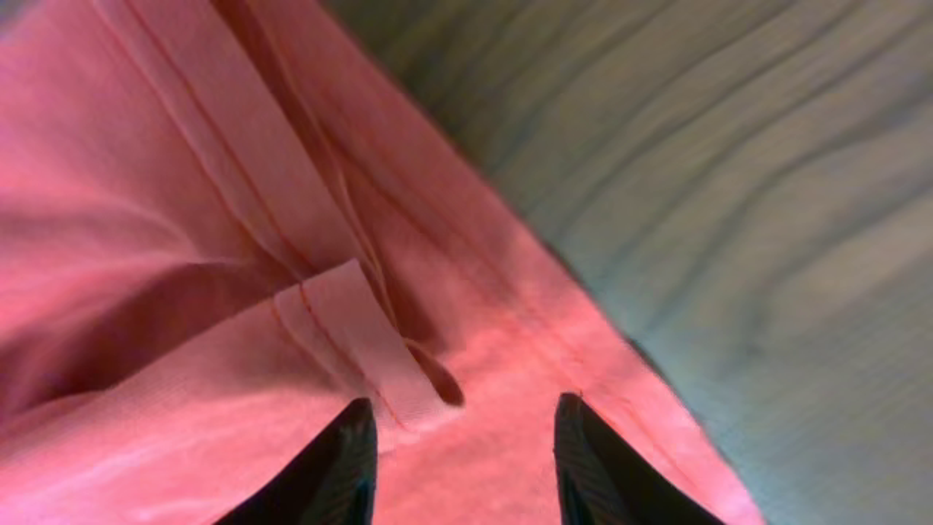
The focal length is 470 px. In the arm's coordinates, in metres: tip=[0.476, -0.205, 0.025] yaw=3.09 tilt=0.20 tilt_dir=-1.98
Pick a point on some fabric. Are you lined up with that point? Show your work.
Fabric: at (270, 264)
Spot straight below the gripper: (453, 367)
Offset right in the image ≈ -0.043 m
Offset up in the image ≈ 0.028 m
Image right, in the arm's axes = (cos(yaw), sin(yaw)) = (cos(3.09), sin(3.09)) = (-0.999, 0.052)
Image up, in the arm's axes = (-sin(yaw), cos(yaw)) = (-0.052, -0.999)
Move = offset right × image right + offset up × image up = -0.043 × (-0.999, 0.052) + 0.028 × (-0.052, -0.999) = (0.042, -0.030) m
New position = tip + move = (0.476, -0.205) + (0.042, -0.030) = (0.518, -0.235) m
Length of the move = √(0.042² + (-0.030)²) = 0.052 m
Lined up (within 0.02 m)? 0.052 ≥ 0.02, so no
